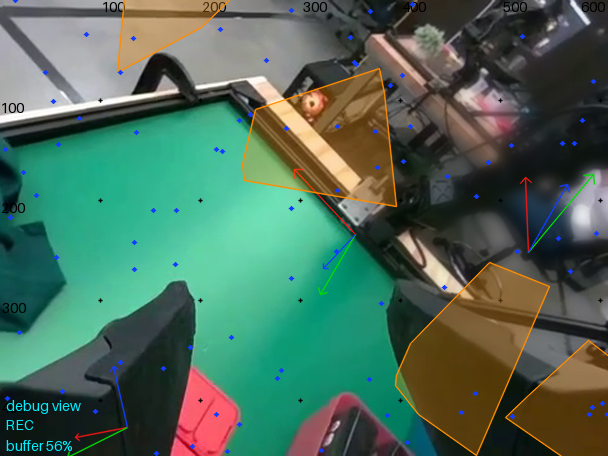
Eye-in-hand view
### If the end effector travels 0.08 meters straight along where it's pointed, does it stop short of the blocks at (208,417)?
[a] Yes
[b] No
a

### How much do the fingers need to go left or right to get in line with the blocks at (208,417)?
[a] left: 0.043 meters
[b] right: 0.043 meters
a

